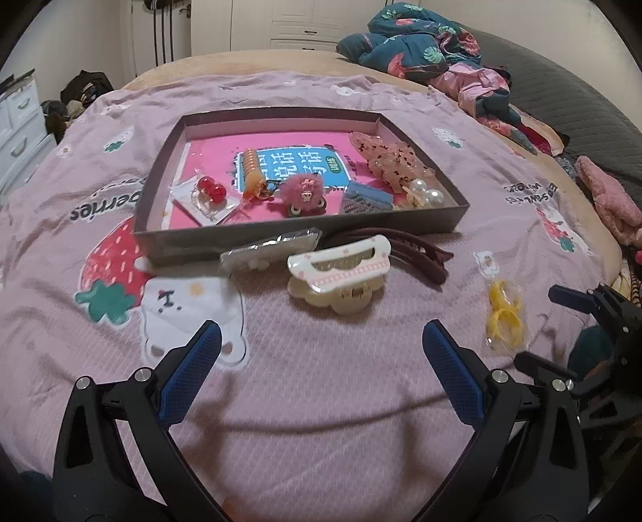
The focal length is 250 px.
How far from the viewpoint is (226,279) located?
0.548 feet

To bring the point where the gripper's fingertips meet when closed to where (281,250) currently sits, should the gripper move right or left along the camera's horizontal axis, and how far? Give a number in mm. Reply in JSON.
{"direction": "left", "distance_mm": 24}

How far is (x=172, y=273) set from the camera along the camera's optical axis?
16.2cm

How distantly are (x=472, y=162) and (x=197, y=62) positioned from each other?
1233mm

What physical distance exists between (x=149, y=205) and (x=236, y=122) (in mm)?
192

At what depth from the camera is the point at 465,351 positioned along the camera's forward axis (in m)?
0.079

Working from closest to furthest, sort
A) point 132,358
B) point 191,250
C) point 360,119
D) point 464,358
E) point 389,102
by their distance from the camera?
point 464,358 < point 132,358 < point 191,250 < point 360,119 < point 389,102

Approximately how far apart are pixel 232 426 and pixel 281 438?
0.093 ft

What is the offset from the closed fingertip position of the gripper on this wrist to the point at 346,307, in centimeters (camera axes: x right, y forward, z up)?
(1.7, 3.1, 0.0)

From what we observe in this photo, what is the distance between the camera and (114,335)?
119 millimetres

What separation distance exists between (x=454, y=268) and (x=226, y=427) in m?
0.219

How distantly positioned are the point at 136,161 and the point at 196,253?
7.81 inches

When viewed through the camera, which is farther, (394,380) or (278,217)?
(278,217)

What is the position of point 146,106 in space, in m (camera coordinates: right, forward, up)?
(-0.372, 0.358, 0.319)

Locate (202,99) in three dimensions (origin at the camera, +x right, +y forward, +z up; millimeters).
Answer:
(-229, 370, 302)

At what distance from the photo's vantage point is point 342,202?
0.205 m

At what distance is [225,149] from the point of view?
0.905 ft

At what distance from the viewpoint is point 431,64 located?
79.0 centimetres

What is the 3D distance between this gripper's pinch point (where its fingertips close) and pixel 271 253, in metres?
0.052

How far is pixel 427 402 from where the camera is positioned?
0.428 feet

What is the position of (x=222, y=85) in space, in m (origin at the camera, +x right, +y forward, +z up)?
(-0.228, 0.446, 0.399)

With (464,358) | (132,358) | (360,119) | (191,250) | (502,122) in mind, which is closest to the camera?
(464,358)

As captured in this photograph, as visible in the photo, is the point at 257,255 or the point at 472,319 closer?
the point at 257,255

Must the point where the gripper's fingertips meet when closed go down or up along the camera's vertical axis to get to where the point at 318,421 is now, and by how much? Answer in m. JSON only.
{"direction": "down", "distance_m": 0.059}

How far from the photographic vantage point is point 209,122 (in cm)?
28.2

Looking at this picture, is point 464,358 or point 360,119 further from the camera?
point 360,119

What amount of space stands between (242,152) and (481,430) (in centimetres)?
32.0
